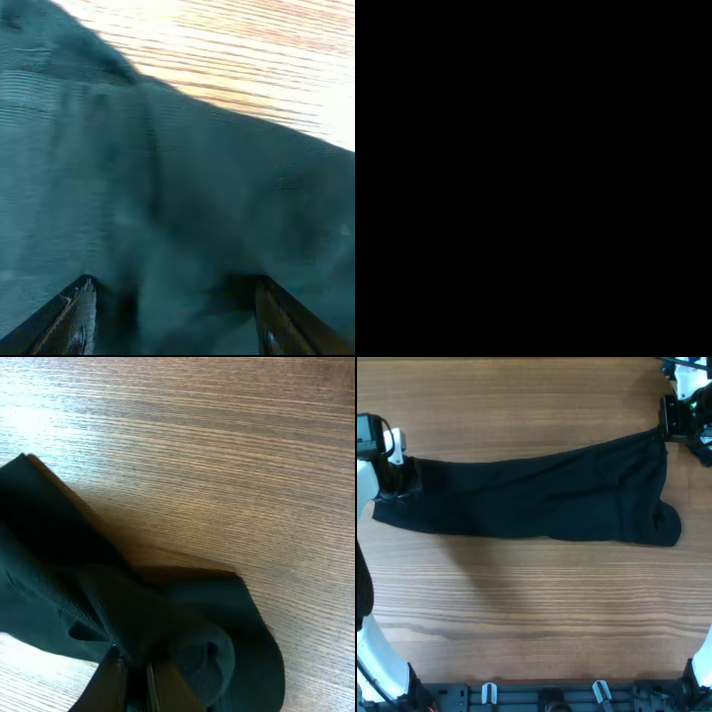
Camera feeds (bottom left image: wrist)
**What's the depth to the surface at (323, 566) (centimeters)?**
24.1 cm

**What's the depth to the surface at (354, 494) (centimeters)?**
22.7 cm

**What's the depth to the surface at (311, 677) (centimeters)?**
26.1 cm

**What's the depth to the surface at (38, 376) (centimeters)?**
25.3 cm

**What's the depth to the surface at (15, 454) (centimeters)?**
27.3 cm

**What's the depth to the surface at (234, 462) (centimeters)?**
23.8 cm

